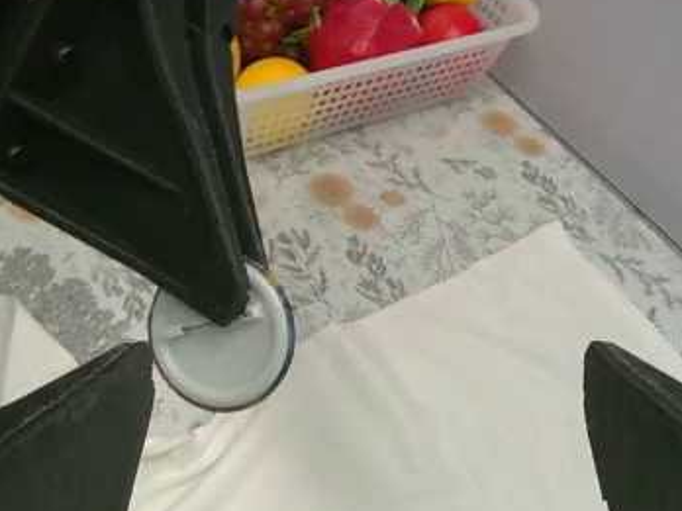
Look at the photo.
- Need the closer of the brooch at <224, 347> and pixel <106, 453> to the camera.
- Pixel <106, 453>.
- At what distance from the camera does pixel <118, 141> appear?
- About 204mm.
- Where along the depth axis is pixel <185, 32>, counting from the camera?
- About 201mm.
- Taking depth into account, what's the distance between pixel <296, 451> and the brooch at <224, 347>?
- About 319mm.
